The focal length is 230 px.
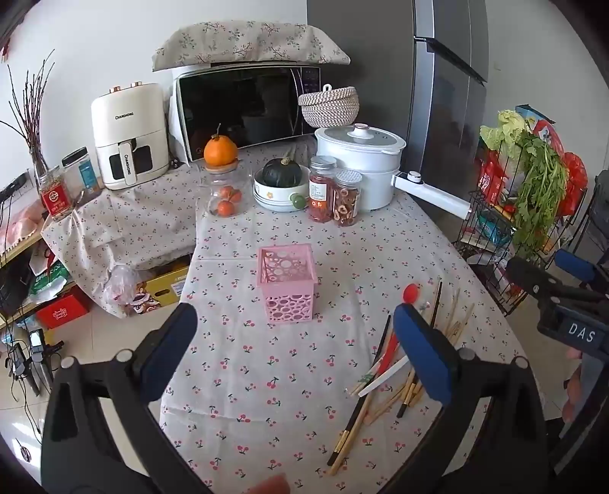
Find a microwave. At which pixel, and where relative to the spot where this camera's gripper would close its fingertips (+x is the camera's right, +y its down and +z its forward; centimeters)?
(243,110), offset (-14.3, -40.1, 45.4)

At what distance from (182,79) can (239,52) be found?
16.1 cm

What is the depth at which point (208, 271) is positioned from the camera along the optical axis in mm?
431

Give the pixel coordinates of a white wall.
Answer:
[113, 45]

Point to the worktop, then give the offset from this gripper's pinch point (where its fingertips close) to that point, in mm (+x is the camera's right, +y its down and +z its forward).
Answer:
(266, 380), offset (-37, 157, 144)

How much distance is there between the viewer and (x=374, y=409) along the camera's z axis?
0.754 ft

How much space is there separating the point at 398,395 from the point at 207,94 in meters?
0.74

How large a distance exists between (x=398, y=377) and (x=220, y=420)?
24.6cm

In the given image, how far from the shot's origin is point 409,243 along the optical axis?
488mm

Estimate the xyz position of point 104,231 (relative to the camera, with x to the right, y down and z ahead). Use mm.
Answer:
(-549, -21, 514)

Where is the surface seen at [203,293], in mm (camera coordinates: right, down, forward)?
(-163, 97, 392)

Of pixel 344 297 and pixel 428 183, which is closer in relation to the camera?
pixel 344 297

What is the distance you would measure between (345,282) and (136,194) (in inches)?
23.78

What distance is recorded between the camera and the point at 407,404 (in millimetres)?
221

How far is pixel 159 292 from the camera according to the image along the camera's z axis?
0.67 m

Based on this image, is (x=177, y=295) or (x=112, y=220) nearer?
(x=112, y=220)

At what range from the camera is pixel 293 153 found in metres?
0.80

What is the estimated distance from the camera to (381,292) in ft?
1.28

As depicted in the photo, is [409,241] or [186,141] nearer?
[409,241]

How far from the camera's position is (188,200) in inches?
26.30
